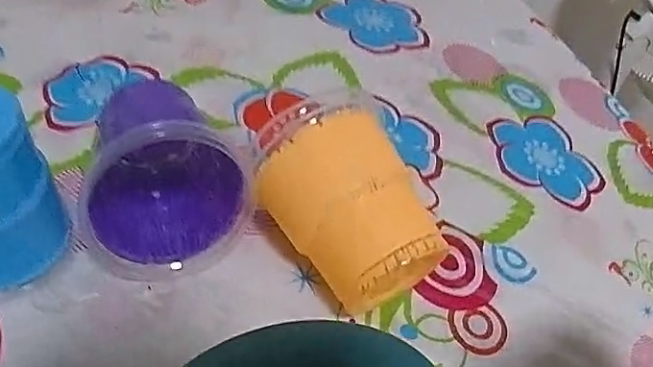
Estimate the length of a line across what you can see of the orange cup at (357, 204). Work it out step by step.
Actual size ≈ 6.1 cm
Edge pixels: (297, 253), (406, 165)
Size in pixels = sqrt((406 - 297)^2 + (253 - 165)^2) = 140 px
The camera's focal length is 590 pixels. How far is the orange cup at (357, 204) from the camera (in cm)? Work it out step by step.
Depth = focal length * actual size / size in pixels = 590 * 6.1 / 140 = 25.7 cm
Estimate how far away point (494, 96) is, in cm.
38.8
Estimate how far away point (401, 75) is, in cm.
38.8
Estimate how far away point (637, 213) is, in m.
0.337
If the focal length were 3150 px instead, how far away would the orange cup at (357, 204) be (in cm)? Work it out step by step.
Depth = focal length * actual size / size in pixels = 3150 * 6.1 / 140 = 137.2 cm
